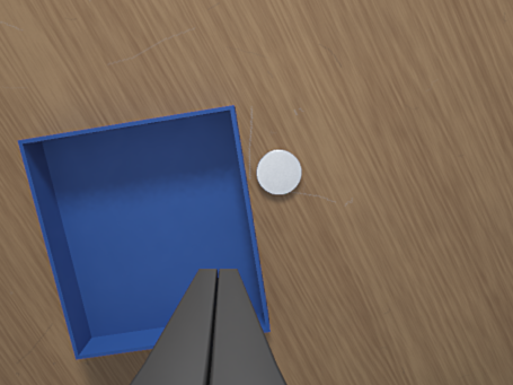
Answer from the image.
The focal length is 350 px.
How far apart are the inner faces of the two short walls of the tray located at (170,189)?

~9.9 centimetres

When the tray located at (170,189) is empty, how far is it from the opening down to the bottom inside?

~1.4 centimetres

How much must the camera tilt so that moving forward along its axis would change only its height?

~12 deg

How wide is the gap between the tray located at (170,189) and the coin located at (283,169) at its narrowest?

~0.5 centimetres

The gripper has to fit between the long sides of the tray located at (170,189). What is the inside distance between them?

~8.8 centimetres

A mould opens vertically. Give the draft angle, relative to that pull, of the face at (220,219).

~90 deg

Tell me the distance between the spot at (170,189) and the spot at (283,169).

~5.3 centimetres

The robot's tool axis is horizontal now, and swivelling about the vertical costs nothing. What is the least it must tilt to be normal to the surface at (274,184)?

~90 deg

